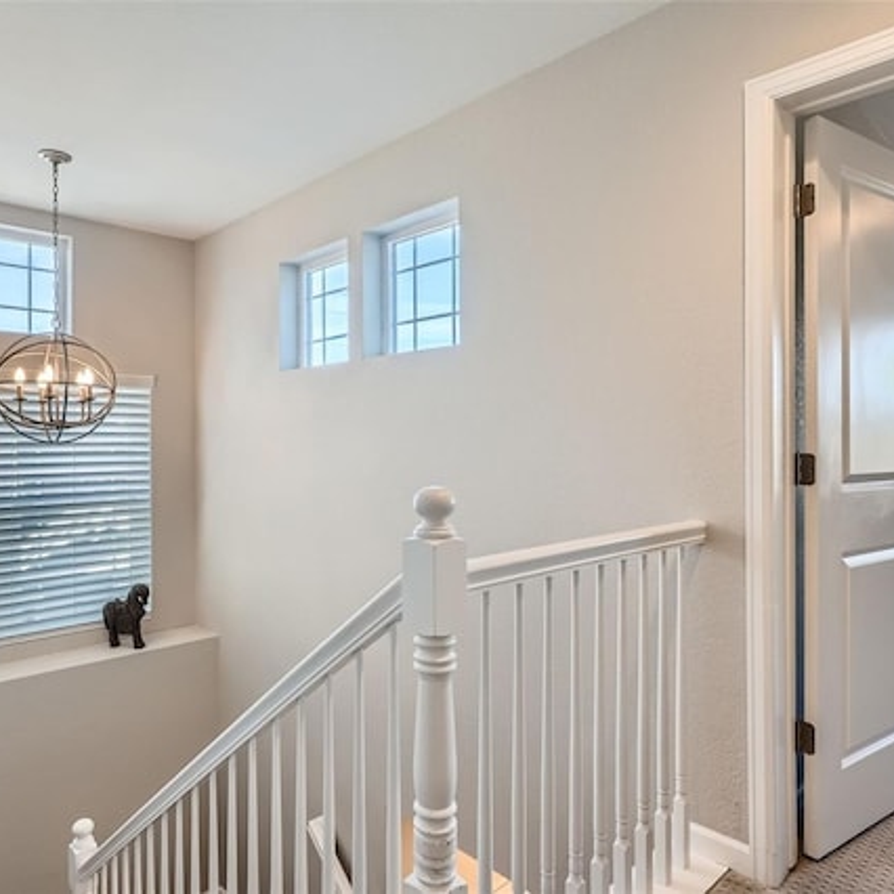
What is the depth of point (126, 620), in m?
4.055
